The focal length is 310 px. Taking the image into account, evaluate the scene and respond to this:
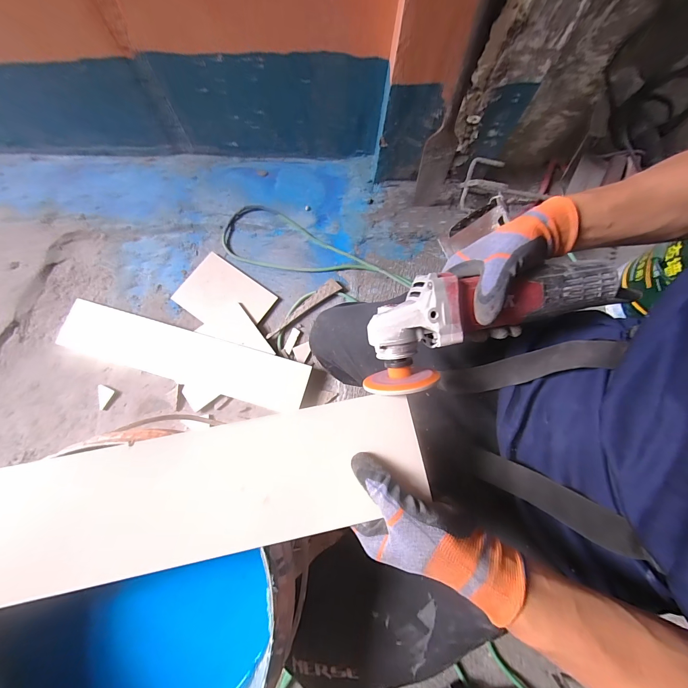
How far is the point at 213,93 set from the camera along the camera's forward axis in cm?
62.7

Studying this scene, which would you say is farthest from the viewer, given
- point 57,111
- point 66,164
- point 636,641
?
point 66,164

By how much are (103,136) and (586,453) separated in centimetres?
102.7

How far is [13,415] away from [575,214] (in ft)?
3.165

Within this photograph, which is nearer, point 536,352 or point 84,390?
point 536,352

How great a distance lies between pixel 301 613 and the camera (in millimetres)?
355

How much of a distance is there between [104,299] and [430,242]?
2.468 ft

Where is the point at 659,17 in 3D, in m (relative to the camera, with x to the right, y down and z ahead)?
(0.510, -0.526, 0.504)

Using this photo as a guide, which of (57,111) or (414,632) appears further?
(57,111)

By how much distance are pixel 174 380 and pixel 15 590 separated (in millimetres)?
417

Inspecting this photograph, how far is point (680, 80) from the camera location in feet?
1.936

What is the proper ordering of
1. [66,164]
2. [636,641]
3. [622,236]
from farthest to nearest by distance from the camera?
[66,164] → [622,236] → [636,641]

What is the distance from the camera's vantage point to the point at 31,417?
2.023 ft

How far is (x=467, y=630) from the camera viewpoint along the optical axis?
0.326 m

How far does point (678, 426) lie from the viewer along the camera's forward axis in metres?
0.226

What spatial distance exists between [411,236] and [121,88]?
2.130 ft

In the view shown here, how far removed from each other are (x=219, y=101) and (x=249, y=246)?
287 millimetres

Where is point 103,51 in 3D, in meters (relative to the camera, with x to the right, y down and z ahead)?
(-0.435, -0.529, 0.564)

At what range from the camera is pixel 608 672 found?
20.3cm

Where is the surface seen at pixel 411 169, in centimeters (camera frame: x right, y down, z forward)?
(16.1, -41.7, 74.5)

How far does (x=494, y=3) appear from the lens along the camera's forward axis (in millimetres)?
440

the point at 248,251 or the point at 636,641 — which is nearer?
the point at 636,641

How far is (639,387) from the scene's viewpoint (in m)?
0.256
